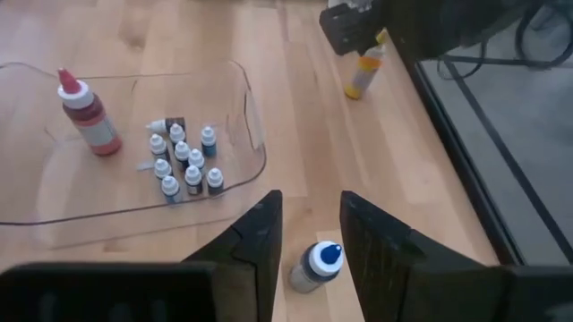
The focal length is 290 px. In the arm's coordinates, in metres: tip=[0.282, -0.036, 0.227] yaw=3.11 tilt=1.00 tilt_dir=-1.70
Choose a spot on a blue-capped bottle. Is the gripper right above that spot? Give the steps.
Blue-capped bottle: pixel (315, 266)
Spot straight below the gripper: (263, 312)
Offset right in the picture ≈ 0.035 m
Offset up in the picture ≈ 0.024 m
Picture right, in the arm's axes = (cos(yaw), sin(yaw)) = (cos(3.11), sin(3.11)) = (-1.000, 0.032)
Picture up, in the arm's axes = (-sin(yaw), cos(yaw)) = (-0.032, -1.000)
Move = offset right × picture right + offset up × picture up = 0.035 × (-1.000, 0.032) + 0.024 × (-0.032, -1.000) = (-0.036, -0.023) m
New position = tip + move = (0.282, -0.036) + (-0.036, -0.023) = (0.246, -0.059) m
Length of the move = √((-0.036)² + (-0.023)²) = 0.043 m
Lined up (within 0.02 m)? 0.043 ≥ 0.02, so no
